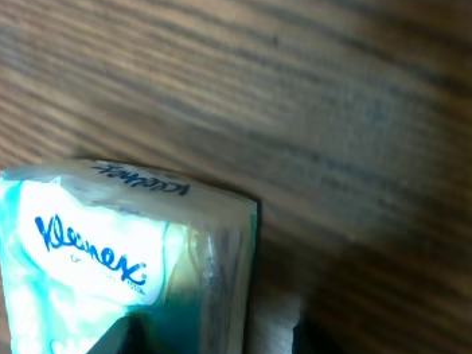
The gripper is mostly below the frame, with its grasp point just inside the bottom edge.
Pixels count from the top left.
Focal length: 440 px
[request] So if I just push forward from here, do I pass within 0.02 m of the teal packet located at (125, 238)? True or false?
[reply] False.
